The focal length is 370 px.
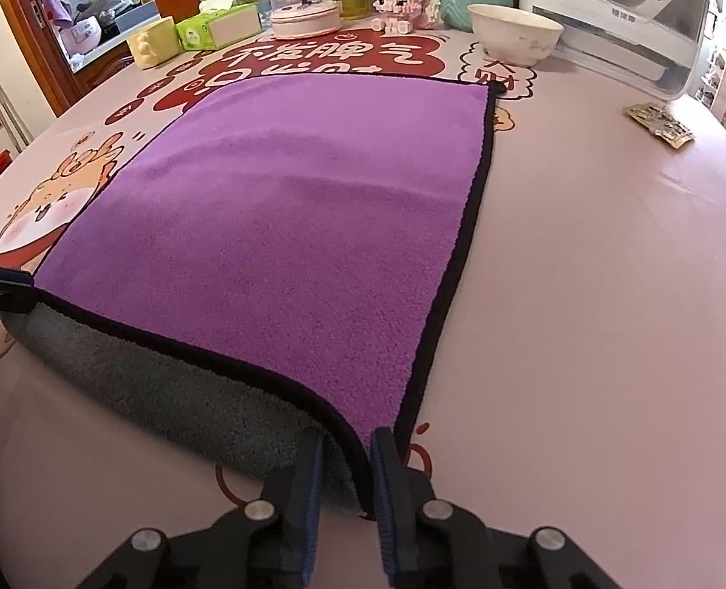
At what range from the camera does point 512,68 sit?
34.4 centimetres

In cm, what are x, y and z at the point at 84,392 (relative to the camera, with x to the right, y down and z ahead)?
(-14.9, 4.8, 15.2)

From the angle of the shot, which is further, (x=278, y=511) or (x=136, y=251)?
(x=136, y=251)

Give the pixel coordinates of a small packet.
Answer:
(658, 125)

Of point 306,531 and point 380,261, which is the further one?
point 380,261

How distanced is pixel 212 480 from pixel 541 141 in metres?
0.303

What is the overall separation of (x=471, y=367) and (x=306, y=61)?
39.8 cm

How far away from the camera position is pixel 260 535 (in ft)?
0.207

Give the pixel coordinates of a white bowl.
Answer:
[513, 33]

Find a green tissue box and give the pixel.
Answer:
(216, 28)

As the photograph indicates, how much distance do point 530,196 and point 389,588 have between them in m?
0.218

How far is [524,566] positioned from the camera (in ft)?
0.186

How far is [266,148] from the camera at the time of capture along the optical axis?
0.812 feet

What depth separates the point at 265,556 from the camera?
0.193 ft

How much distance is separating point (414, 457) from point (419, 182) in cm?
15.3

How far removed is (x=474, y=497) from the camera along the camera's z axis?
117 millimetres

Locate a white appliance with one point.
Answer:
(623, 16)

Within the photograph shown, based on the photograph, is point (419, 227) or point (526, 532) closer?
point (526, 532)

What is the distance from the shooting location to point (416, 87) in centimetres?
29.5

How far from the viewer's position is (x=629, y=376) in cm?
13.8

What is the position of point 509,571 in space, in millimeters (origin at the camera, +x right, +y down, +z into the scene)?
(32, 56, 57)
